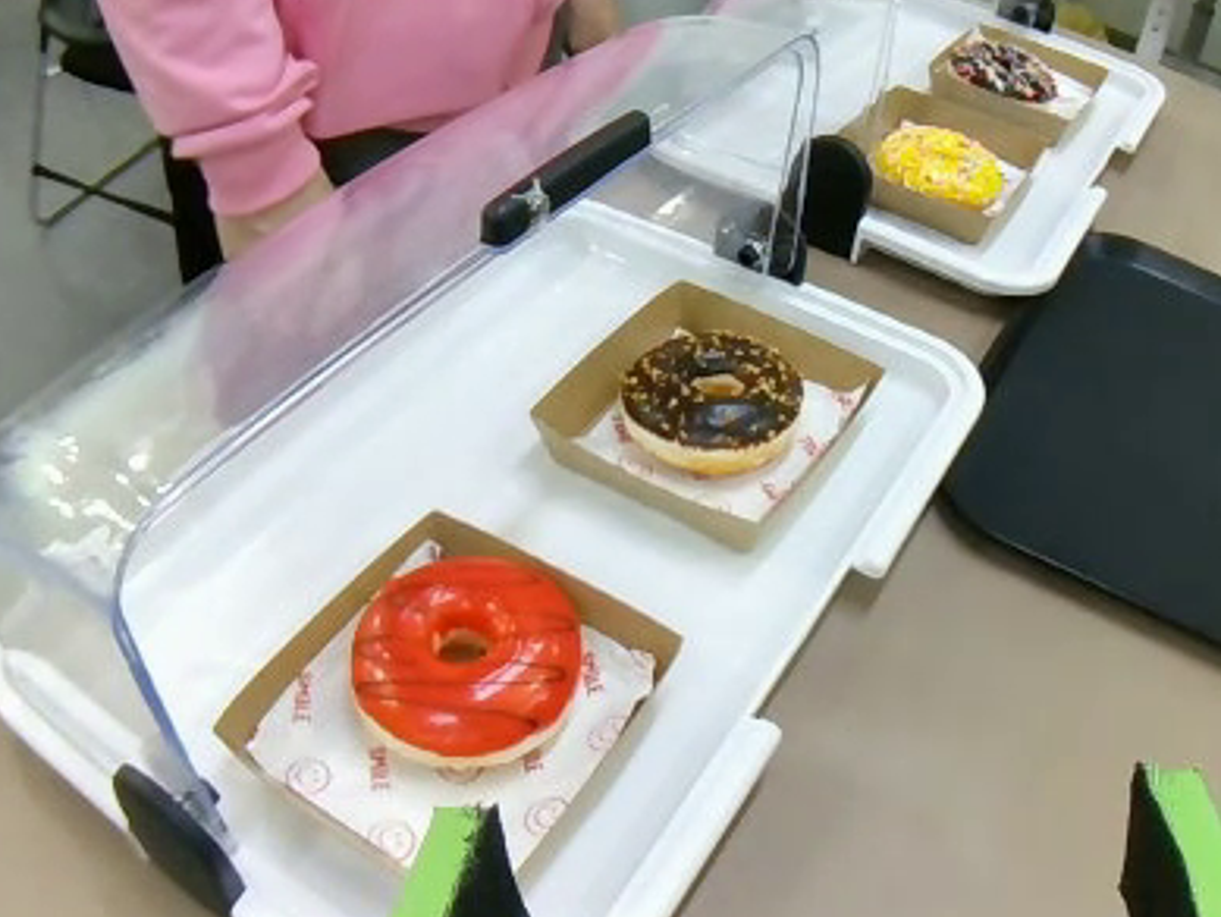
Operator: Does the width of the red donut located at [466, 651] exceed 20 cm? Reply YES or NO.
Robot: NO
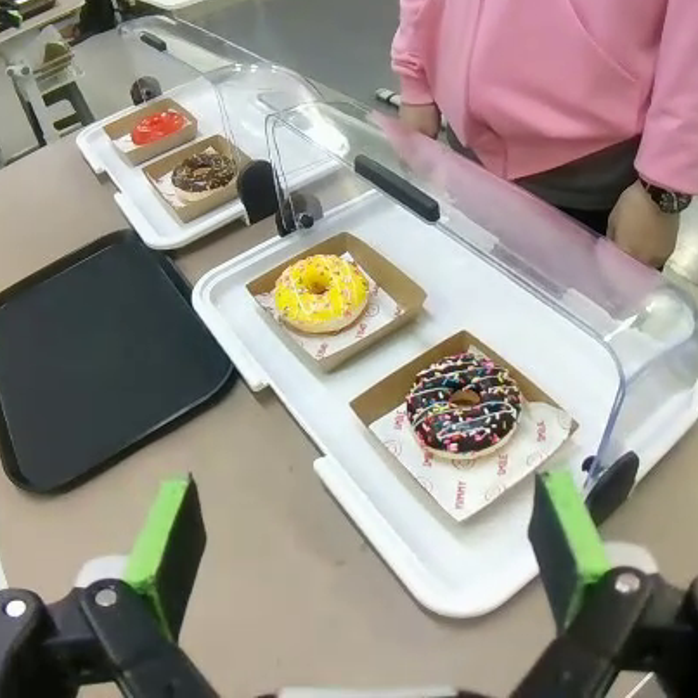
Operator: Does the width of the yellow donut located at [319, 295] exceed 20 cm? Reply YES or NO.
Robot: NO
